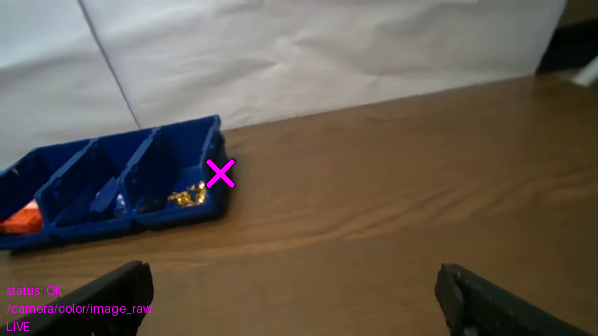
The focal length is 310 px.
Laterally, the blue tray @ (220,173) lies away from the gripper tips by 11.0cm left.
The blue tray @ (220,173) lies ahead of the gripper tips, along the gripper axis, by 28.7cm.
